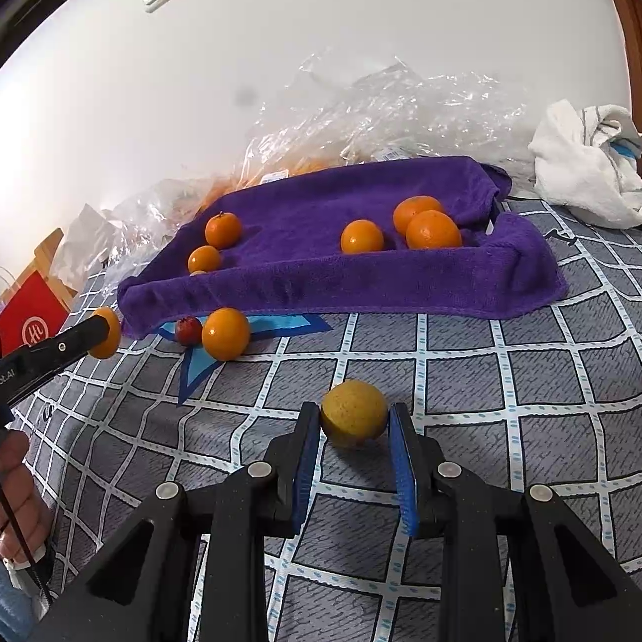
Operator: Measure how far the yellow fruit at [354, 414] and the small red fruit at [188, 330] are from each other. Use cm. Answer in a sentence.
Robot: A string stretched from the yellow fruit at [354, 414] to the small red fruit at [188, 330] would measure 15.5 centimeters.
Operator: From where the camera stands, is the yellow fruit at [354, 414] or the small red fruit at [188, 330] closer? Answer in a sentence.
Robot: Looking at the yellow fruit at [354, 414] and the small red fruit at [188, 330], the camera sits closer to the yellow fruit.
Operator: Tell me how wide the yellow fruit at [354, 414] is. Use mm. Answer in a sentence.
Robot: The yellow fruit at [354, 414] has a width of 25 millimeters.
